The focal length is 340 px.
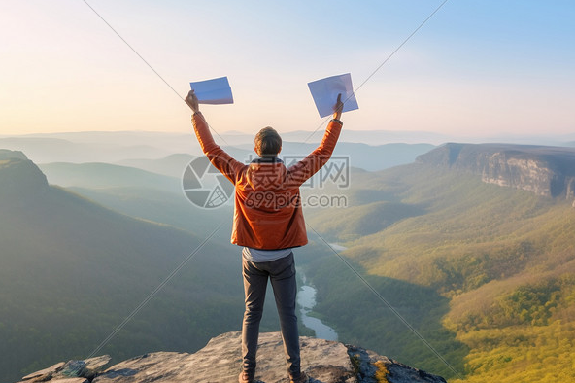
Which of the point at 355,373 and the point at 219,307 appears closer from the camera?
the point at 355,373

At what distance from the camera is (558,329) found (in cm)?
6687

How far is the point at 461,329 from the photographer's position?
8031 centimetres

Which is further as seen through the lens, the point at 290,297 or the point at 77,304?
the point at 77,304

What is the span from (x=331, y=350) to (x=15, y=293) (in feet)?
222

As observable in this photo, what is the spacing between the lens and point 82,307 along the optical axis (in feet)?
194

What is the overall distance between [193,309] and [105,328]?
67.5ft

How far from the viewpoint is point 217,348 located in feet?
31.4

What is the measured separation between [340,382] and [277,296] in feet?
8.36

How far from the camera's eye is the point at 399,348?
80.0m

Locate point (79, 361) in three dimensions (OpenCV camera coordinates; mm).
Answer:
(-6016, 4854, 9517)

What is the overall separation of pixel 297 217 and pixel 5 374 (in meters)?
58.4

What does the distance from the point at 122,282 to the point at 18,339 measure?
27.0 m

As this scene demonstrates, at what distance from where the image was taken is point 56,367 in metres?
8.95

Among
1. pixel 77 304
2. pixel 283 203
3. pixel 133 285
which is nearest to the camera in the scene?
pixel 283 203

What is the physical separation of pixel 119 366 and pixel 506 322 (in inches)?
3507

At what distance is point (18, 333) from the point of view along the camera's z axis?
47843 millimetres

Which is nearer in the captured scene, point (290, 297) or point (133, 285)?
point (290, 297)

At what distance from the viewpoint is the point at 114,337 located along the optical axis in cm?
5588

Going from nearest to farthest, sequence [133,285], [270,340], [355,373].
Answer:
[355,373]
[270,340]
[133,285]

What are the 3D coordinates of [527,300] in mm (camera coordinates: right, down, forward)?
(51714, 23733, 79078)

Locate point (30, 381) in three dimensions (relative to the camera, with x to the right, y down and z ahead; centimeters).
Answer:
(-622, 457, 793)

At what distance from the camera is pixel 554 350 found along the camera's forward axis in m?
59.6
